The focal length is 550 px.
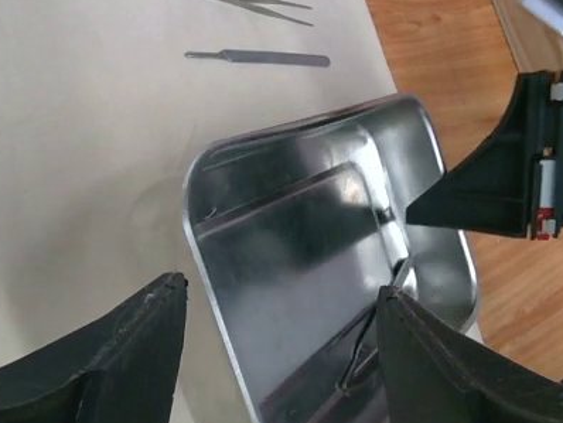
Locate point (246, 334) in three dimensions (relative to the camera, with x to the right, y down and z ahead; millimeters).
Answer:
(-18, 63, 281)

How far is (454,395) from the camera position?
0.260 ft

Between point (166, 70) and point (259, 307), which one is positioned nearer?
point (259, 307)

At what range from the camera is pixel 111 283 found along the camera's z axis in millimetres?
332

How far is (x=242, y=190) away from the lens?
30.2 centimetres

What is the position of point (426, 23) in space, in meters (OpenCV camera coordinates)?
(0.139, -0.181, 0.533)

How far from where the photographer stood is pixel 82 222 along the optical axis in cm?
33.2

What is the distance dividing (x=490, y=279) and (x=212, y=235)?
0.311m

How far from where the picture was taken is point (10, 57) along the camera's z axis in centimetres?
33.3

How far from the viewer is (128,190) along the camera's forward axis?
0.350 meters

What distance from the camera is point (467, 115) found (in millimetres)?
532

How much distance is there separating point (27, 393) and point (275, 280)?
0.779 feet

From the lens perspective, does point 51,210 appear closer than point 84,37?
Yes

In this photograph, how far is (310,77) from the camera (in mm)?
443

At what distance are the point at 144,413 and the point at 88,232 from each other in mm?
244

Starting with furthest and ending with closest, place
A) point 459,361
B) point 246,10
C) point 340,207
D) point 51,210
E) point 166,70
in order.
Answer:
point 246,10 > point 166,70 > point 340,207 > point 51,210 > point 459,361

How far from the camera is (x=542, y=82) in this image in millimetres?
318

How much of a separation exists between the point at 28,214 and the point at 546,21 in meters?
0.321

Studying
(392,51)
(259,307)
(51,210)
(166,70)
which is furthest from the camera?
(392,51)

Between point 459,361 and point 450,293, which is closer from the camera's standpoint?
point 459,361

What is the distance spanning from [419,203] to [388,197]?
23mm

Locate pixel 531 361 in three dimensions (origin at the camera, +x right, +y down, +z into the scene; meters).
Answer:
(0.228, 0.137, 0.499)

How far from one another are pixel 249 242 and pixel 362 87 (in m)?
0.224
